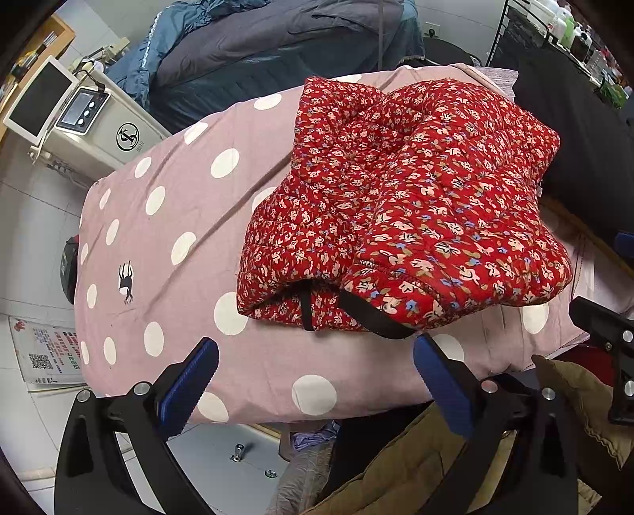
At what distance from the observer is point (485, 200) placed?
0.526ft

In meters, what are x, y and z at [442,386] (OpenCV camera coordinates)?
(0.052, 0.048, 0.082)

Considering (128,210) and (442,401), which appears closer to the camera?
(442,401)

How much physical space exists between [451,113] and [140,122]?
4.054 feet

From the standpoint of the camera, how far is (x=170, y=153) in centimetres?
50.1

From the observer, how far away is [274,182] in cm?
41.5

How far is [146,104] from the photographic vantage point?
2.614 ft

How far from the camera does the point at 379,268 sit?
156mm

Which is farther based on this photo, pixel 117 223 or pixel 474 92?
pixel 117 223

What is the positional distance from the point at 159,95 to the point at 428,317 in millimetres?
1536

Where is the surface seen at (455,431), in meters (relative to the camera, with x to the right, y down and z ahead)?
(0.052, 0.059, 0.064)

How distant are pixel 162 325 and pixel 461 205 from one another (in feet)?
1.699

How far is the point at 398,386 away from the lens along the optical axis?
12.56 inches

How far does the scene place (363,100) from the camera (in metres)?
0.317

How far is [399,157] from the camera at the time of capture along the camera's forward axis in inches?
8.23

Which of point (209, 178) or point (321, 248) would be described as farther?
point (209, 178)

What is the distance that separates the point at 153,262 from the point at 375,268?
48.5 cm
